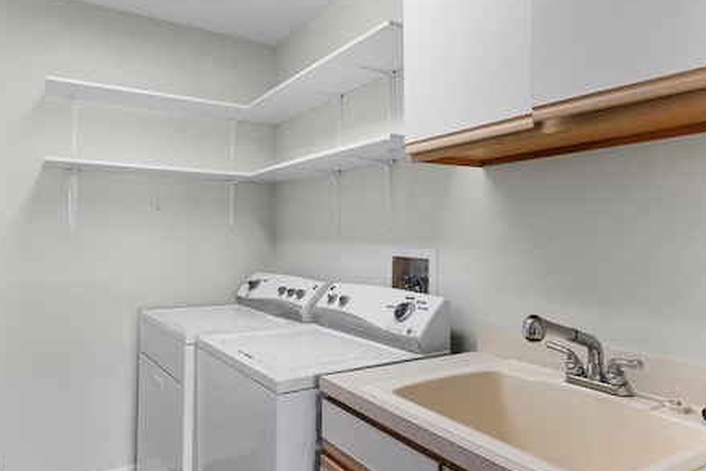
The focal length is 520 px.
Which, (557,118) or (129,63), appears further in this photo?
(129,63)

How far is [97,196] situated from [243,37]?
4.11 feet

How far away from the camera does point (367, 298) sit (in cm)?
206

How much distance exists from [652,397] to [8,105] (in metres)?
2.82

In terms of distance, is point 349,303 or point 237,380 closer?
point 237,380

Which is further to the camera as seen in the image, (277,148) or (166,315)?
(277,148)

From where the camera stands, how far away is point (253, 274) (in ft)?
10.1

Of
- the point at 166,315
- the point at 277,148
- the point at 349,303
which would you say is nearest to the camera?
the point at 349,303

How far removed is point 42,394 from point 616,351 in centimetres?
253

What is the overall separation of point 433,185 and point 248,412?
107cm

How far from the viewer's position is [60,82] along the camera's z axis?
7.54 ft

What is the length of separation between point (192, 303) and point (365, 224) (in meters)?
1.17

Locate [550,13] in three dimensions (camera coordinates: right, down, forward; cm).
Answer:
(45, -51, 120)

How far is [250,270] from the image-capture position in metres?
3.11

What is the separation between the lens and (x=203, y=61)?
2.94m

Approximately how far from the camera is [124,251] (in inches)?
107

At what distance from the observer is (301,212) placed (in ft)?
9.58

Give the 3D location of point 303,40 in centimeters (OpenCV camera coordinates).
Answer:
(-28, -109, 291)

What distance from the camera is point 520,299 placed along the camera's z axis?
1.69 meters

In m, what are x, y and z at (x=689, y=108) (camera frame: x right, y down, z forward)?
(0.65, -0.25, 1.02)

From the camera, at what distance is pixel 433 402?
146 cm

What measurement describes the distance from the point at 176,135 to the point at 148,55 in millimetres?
446

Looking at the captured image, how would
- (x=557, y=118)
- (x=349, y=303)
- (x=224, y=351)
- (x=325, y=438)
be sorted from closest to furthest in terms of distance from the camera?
(x=557, y=118) < (x=325, y=438) < (x=224, y=351) < (x=349, y=303)
